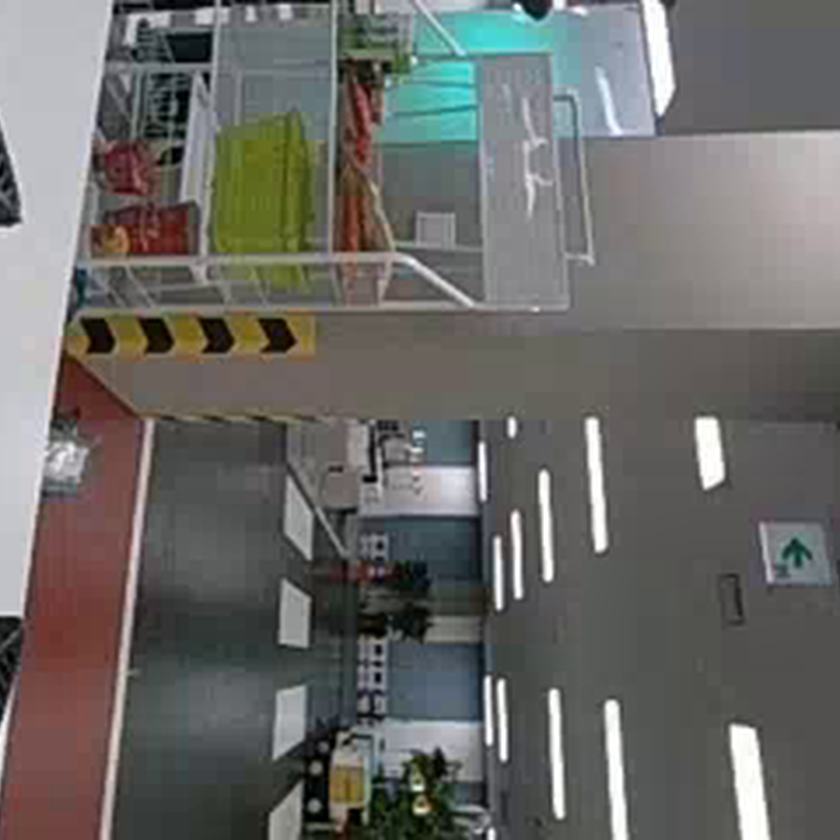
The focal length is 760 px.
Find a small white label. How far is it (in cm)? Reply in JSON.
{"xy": [796, 547], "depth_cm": 286.0}
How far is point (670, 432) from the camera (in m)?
4.825
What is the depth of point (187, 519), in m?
4.071
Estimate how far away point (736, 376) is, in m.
2.460
